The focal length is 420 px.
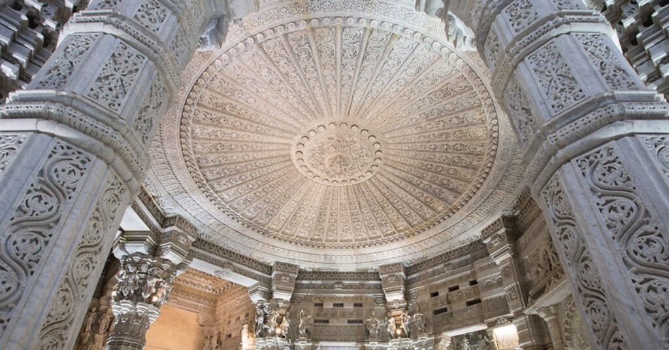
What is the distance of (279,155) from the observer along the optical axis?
33.4 feet

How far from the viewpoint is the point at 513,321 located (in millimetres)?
9328

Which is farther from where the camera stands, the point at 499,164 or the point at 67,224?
the point at 499,164

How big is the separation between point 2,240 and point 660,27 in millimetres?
6158

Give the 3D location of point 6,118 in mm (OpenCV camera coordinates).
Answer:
(-2465, -425, 3131)

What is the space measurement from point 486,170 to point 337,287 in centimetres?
581

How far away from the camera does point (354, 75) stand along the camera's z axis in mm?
8789

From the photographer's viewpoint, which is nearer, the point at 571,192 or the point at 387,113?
the point at 571,192

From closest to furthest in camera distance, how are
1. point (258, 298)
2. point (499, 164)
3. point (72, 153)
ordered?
point (72, 153) < point (499, 164) < point (258, 298)

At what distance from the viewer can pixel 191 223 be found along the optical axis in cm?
1080

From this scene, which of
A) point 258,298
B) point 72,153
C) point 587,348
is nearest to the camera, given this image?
point 72,153

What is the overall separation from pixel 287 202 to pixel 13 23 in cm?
746

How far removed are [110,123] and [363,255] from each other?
985cm

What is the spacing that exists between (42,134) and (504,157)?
8.77 metres

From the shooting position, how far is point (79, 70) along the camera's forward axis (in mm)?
3443

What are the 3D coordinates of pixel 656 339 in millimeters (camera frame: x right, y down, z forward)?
(1876, 962, 2426)

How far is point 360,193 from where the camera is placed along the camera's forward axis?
11148mm

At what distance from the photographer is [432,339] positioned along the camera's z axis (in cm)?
1118

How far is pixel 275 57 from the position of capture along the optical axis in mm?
8398

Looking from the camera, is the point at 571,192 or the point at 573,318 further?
the point at 573,318

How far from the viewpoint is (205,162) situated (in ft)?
32.3

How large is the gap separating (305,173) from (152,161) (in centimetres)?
357

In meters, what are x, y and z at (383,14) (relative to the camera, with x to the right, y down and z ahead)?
(0.92, -3.01, 7.80)
